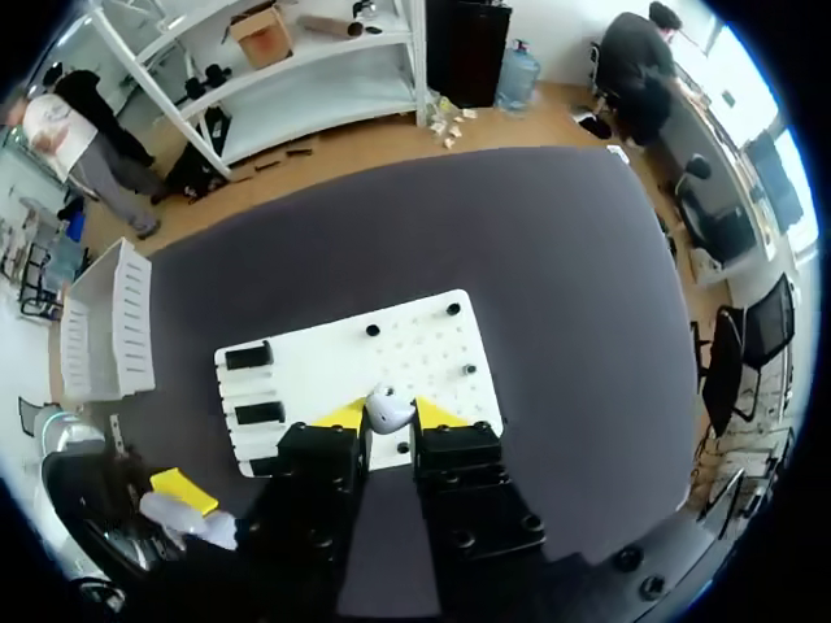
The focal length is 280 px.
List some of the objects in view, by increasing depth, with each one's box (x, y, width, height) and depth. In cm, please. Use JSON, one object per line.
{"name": "black rectangular block", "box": [235, 401, 51, 23], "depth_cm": 23.5}
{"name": "black rectangular block", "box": [225, 340, 48, 30], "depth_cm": 24.9}
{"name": "white pegboard", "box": [214, 289, 288, 187], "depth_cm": 26.3}
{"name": "white metal shelf", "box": [221, 52, 196, 113], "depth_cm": 117.2}

